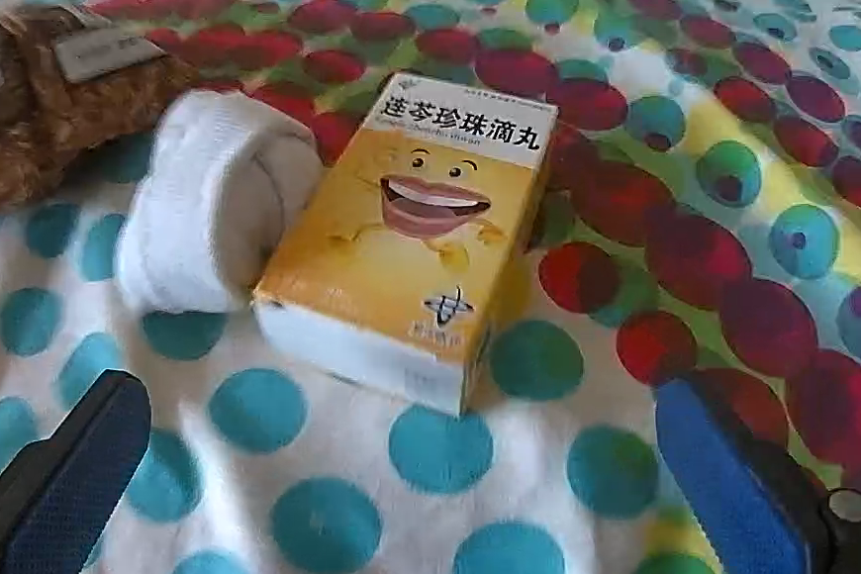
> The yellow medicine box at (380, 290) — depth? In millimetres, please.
130
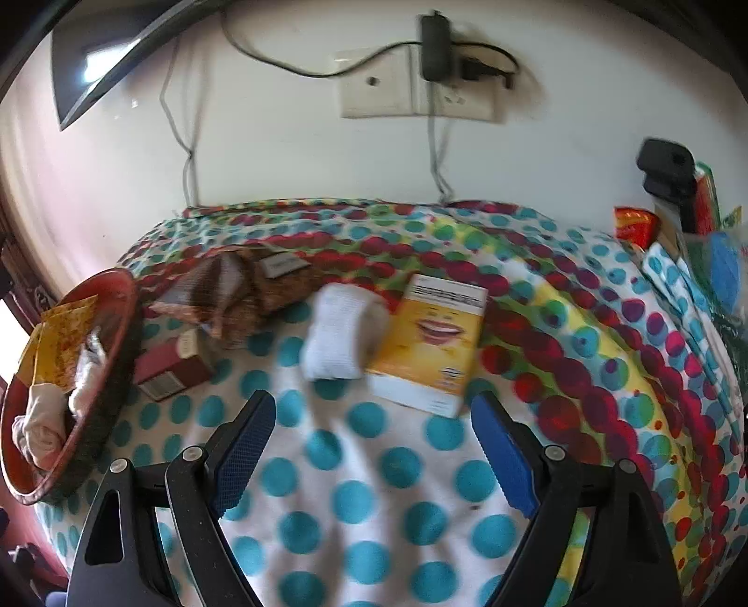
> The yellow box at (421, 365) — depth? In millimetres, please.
148
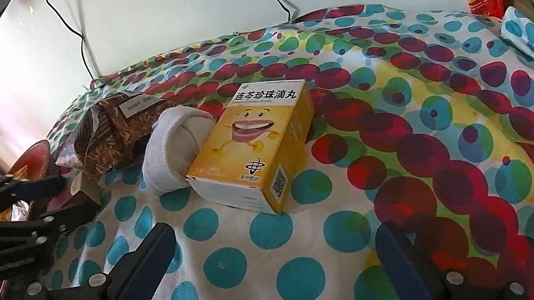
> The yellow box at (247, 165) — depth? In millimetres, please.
130
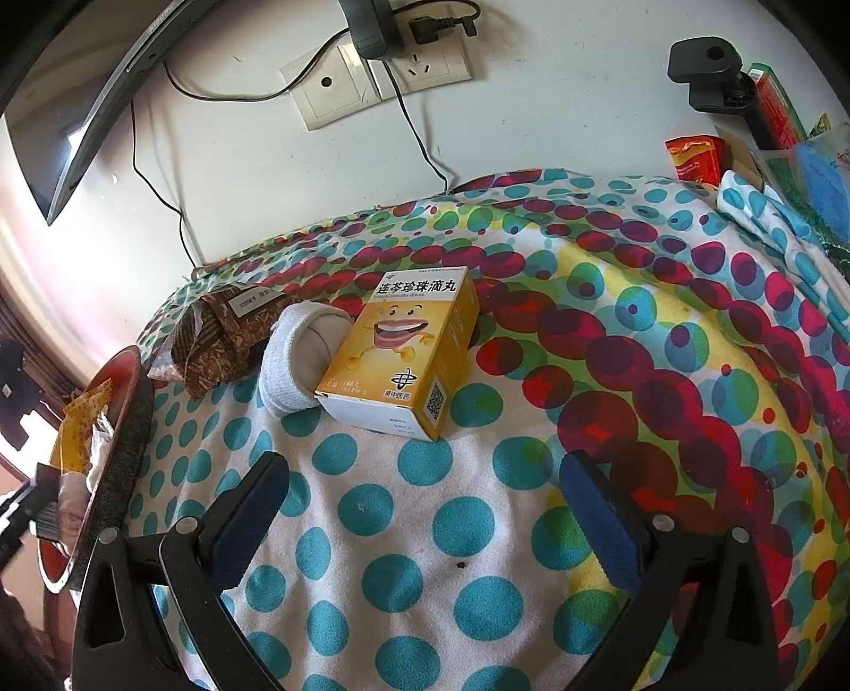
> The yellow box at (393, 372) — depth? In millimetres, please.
131
